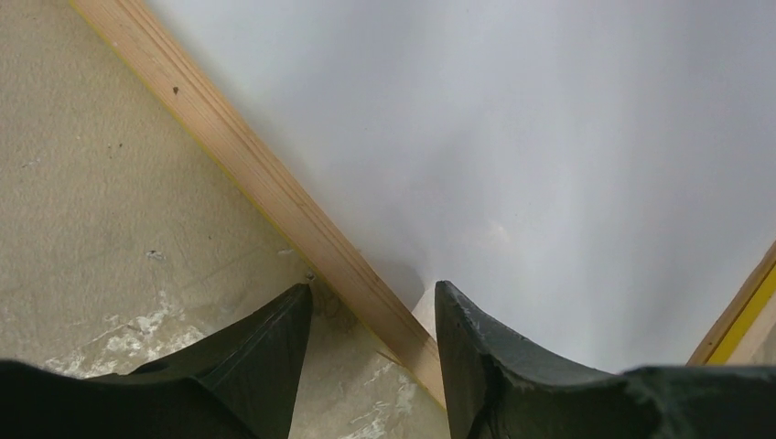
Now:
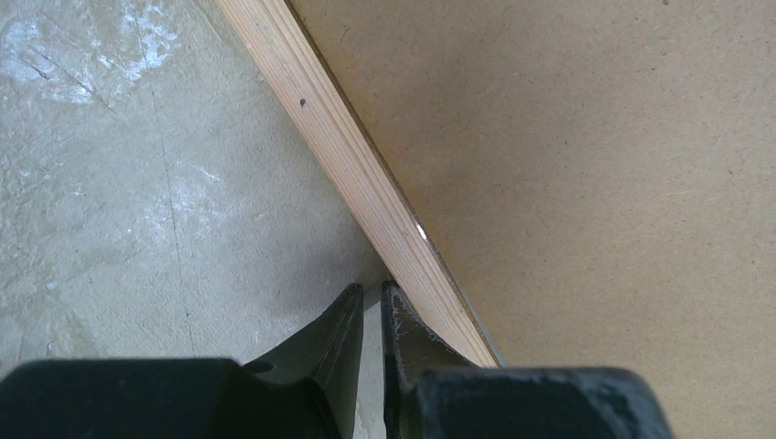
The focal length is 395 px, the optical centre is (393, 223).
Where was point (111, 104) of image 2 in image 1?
out of view
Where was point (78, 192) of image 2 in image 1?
out of view
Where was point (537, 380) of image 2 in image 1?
on the gripper
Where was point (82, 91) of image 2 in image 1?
out of view
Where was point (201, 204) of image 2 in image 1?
out of view
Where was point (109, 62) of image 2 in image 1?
out of view
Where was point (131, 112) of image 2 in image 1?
out of view
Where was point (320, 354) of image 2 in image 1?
on the gripper
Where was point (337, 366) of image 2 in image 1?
on the gripper
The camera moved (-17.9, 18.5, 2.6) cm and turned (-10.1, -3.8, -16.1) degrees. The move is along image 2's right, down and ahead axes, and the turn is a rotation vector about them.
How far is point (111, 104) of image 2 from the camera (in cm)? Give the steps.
Same point in image 1: out of view, so can't triangulate
Estimated depth: about 11.5 cm
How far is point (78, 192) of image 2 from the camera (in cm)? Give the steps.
Same point in image 1: out of view, so can't triangulate
Estimated depth: about 11.9 cm
